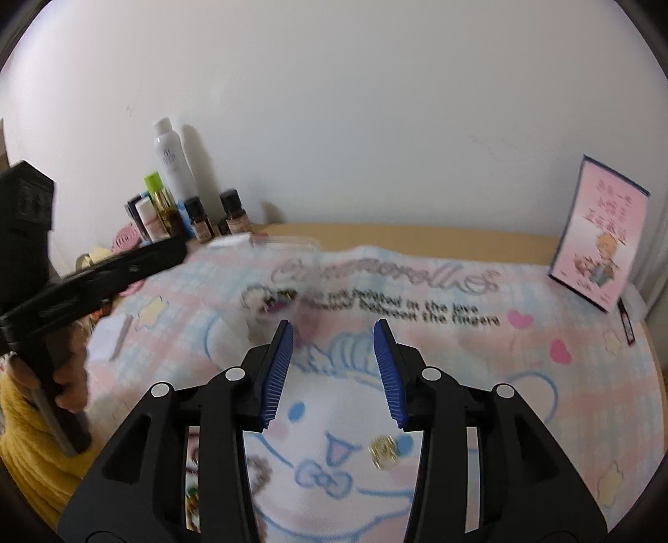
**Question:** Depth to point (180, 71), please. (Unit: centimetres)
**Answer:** 29.2 centimetres

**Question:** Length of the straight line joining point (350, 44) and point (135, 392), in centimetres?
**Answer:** 49.5 centimetres

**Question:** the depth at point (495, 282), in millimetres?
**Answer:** 251 millimetres

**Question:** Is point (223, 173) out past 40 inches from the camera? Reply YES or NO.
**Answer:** NO

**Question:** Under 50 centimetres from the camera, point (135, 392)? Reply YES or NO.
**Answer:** YES

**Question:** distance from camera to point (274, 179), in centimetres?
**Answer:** 40.1 centimetres

